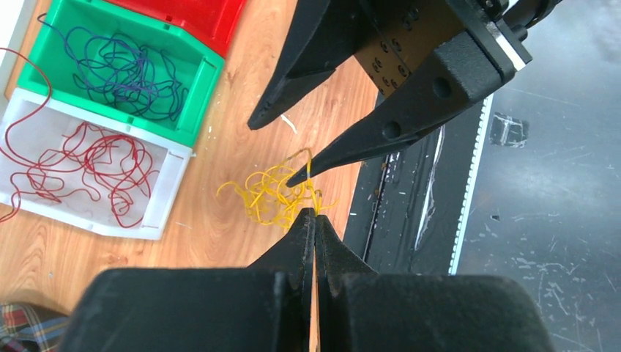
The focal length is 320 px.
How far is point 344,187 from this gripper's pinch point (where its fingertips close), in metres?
0.291

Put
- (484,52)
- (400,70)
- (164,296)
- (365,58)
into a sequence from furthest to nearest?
(365,58) → (400,70) → (484,52) → (164,296)

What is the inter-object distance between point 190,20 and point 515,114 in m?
0.484

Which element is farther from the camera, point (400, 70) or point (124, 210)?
point (124, 210)

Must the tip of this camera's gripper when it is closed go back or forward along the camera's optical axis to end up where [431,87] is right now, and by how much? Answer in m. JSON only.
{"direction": "back", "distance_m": 0.041}

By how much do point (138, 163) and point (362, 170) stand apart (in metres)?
0.300

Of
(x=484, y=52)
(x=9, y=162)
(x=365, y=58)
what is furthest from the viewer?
(x=9, y=162)

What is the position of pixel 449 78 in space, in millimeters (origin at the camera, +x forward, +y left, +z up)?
(100, -42, 32)

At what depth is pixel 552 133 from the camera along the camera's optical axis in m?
0.466

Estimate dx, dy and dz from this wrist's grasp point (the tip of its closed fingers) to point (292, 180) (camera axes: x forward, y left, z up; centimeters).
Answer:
(3.4, 1.3, 1.8)

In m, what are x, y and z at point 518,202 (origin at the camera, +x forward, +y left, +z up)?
(0.456, -0.295, -0.034)

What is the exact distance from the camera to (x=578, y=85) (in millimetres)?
475

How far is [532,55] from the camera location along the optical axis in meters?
0.471

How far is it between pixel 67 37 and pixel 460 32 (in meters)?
0.432

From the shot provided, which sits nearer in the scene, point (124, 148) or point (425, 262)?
point (124, 148)

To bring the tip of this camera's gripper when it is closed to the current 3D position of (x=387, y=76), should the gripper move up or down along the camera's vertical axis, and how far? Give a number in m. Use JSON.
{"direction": "up", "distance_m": 0.074}

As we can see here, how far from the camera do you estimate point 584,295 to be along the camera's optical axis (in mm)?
457

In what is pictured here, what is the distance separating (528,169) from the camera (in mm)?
460

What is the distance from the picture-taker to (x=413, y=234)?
44.2 cm

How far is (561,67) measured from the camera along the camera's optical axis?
18.67 inches

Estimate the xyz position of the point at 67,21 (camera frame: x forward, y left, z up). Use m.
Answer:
(0.353, 0.281, 0.178)

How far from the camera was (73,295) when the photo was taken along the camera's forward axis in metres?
0.400

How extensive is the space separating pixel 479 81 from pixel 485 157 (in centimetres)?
40.8

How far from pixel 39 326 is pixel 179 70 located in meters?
0.349

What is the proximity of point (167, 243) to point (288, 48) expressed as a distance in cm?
35.1

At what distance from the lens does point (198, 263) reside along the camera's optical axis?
416mm

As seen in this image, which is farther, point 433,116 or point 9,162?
point 9,162
